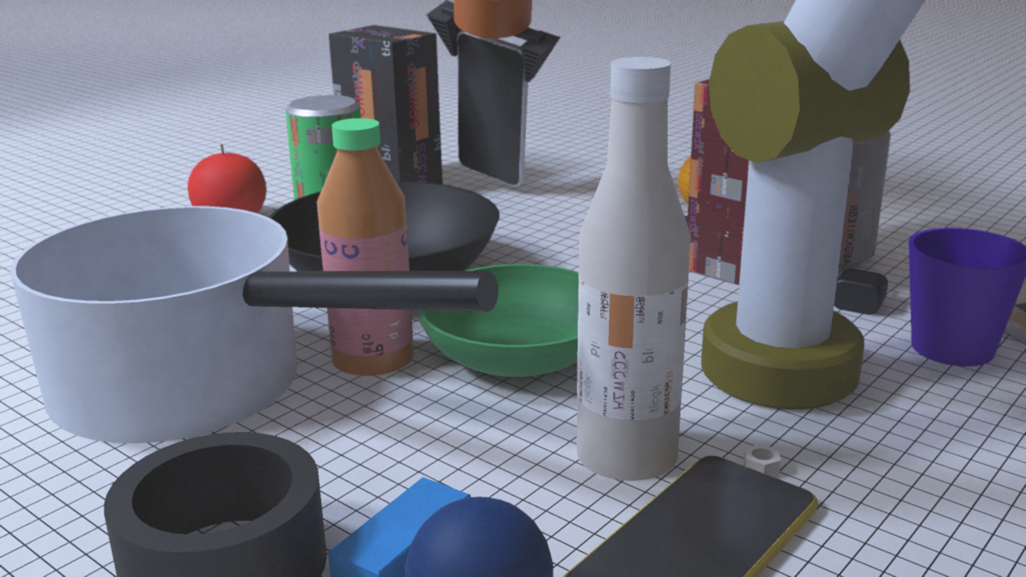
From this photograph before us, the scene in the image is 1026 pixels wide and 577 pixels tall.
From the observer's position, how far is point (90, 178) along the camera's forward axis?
1.136 meters

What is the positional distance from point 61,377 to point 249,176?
1.221 ft

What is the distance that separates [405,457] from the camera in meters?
0.617

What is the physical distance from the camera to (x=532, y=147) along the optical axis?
1.223 meters

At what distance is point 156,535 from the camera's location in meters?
0.473

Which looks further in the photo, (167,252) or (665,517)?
(167,252)

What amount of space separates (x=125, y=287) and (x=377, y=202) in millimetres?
218

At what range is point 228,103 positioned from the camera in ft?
4.749

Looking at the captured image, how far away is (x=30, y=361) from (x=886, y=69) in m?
0.602

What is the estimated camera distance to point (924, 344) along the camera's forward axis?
72.1 cm

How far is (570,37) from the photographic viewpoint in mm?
1885

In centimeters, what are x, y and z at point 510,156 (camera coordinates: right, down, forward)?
(-0.2, -13.1, 103.7)

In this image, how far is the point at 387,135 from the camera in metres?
1.023

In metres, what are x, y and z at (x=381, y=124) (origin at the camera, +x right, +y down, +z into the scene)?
(-0.130, -0.161, 1.024)

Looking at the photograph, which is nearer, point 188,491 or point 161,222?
point 188,491

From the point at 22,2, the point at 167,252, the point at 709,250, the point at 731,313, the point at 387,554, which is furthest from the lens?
the point at 22,2

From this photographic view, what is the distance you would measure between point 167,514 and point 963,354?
1.701 ft

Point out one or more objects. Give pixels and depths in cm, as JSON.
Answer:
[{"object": "bottle", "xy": [364, 244], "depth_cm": 67.3}, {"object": "block", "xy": [390, 533], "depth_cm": 51.8}]
